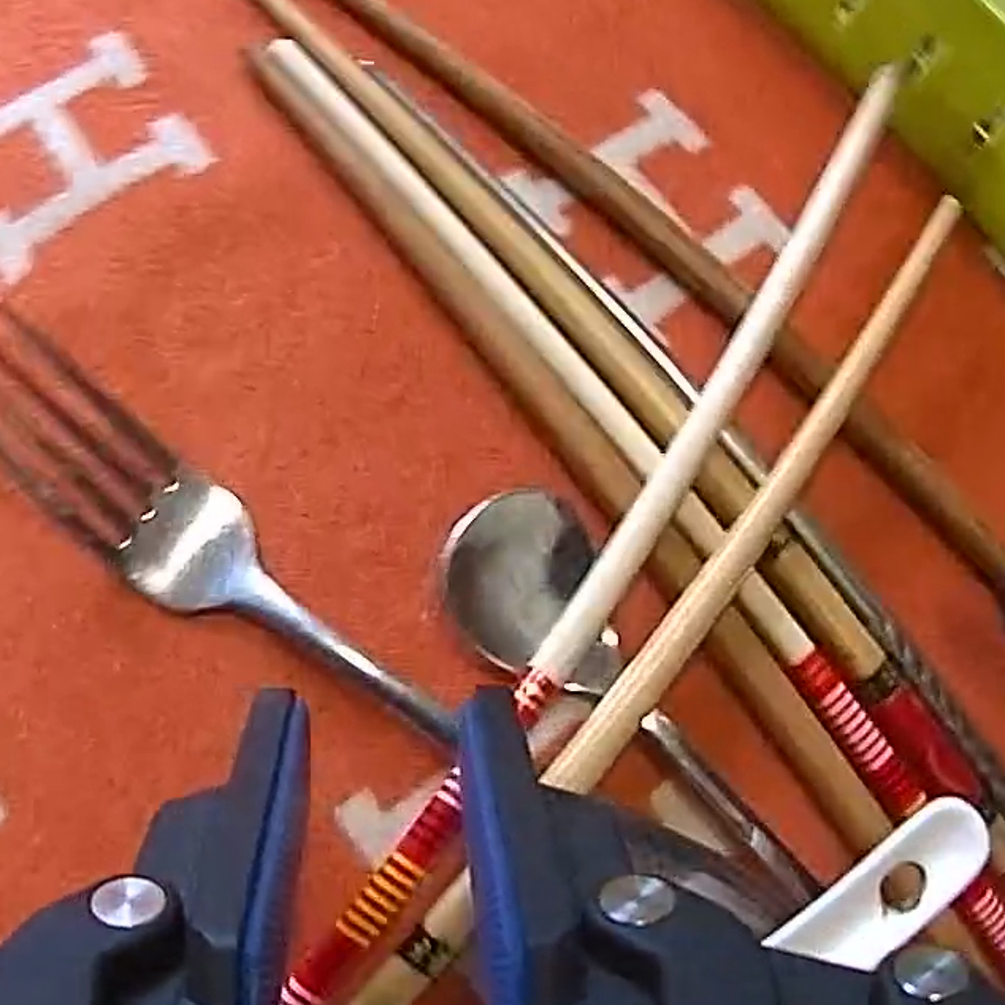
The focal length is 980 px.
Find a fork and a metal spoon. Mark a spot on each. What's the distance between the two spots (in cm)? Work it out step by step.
Fork: at (170, 530), depth ≈ 15.0 cm
Metal spoon: at (522, 550), depth ≈ 14.4 cm
Offset in the image plane ≈ 5.4 cm
Depth offset = 15.0 − 14.4 = 0.6 cm
Distance = √(offset in the image plane² + depth offset²) = √(5.4² + 0.6²) = 5.4 cm
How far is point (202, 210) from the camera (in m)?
0.17
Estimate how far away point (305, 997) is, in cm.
11.8
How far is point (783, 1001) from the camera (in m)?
0.07
